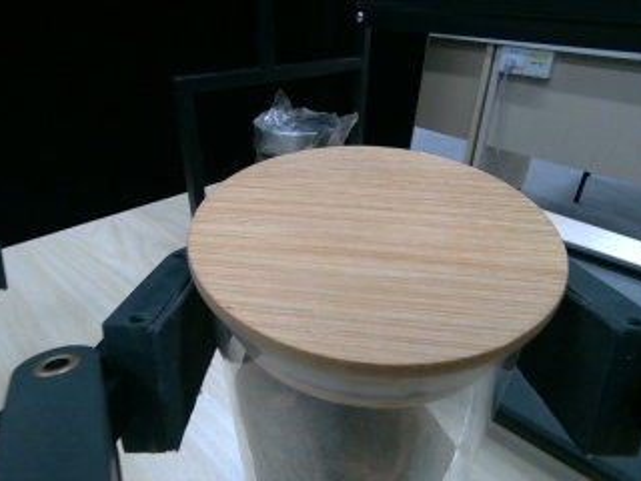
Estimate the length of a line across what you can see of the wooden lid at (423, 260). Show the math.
Physical span ~ 6.1 cm
Endpoints: (191, 260), (565, 260)
Span in the image = 565 - 191 = 374 px
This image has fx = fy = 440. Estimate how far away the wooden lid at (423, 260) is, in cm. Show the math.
Distance from the camera = focal length * physical span / span in the image = 440 * 6.1 / 374 = 7.2 cm
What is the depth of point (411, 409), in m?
0.060
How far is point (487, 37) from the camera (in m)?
0.331
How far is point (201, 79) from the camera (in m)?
0.296
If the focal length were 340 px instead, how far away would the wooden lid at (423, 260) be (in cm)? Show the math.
Distance from the camera = focal length * physical span / span in the image = 340 * 6.1 / 374 = 5.5 cm
